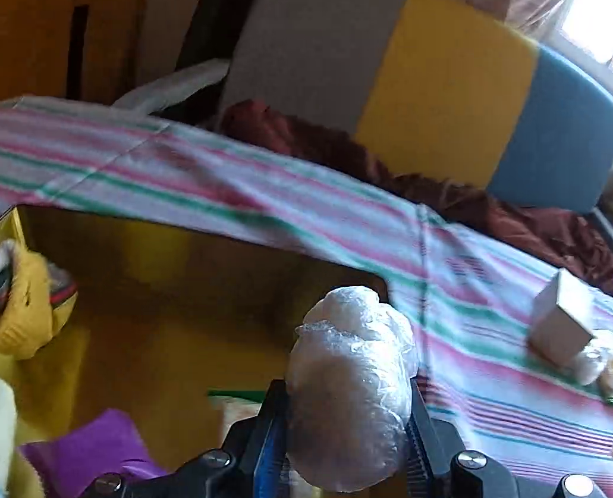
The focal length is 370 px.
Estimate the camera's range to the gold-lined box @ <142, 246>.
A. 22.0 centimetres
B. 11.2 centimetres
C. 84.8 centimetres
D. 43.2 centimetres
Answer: A
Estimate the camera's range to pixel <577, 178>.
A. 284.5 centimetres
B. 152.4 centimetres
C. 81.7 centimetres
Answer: C
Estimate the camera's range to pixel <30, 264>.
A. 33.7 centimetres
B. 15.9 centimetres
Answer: B
